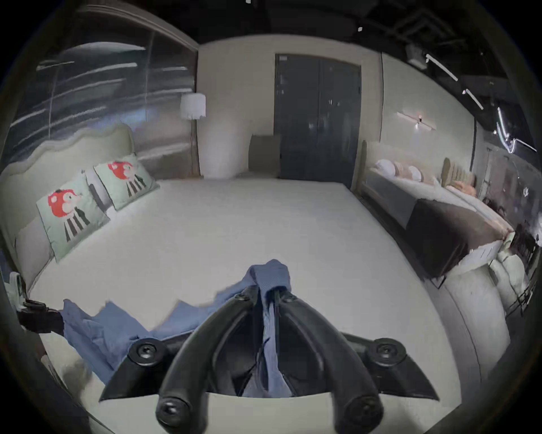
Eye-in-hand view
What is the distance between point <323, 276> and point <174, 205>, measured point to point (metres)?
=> 0.79 metres
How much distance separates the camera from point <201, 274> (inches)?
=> 15 inches
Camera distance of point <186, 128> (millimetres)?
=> 2117 millimetres
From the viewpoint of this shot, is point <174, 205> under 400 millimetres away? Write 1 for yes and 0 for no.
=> 0
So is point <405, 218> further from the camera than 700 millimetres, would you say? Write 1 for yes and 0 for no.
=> 1
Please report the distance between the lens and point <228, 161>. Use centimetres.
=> 260 centimetres
